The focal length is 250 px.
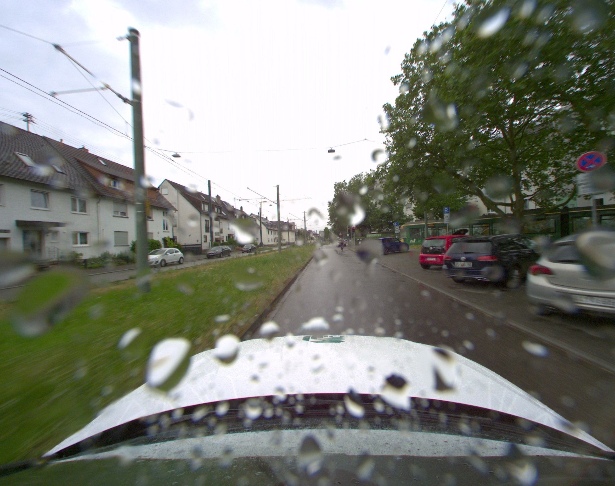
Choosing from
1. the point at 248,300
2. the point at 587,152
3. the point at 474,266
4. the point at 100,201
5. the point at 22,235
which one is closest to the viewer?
the point at 248,300

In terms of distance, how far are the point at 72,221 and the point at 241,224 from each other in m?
41.2

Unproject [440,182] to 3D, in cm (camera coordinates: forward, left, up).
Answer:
(2344, -1270, 570)

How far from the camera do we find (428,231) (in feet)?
93.4

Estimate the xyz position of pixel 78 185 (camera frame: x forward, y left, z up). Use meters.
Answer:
(22.60, 19.44, 4.83)

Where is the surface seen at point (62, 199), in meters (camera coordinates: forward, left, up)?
(21.20, 19.45, 3.40)

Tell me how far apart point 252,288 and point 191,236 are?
40387mm

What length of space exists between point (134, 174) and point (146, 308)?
3649 millimetres

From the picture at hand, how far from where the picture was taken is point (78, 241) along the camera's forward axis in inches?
888

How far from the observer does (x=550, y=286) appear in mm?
3970

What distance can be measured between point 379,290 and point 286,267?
543cm

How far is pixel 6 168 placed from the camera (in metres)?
17.9

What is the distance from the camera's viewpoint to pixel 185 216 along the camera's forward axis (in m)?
43.0

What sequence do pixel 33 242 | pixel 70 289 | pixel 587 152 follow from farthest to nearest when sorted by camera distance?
pixel 33 242 > pixel 70 289 > pixel 587 152

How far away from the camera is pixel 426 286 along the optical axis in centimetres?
783

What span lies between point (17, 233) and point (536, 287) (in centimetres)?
2744

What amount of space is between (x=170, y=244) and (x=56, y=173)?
11910mm

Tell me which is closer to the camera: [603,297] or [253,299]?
[603,297]

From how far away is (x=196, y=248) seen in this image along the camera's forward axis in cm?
4000

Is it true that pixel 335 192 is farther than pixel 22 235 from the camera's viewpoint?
Yes

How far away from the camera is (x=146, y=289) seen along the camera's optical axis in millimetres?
6730

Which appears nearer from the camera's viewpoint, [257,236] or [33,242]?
[33,242]

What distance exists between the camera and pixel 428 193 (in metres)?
22.6
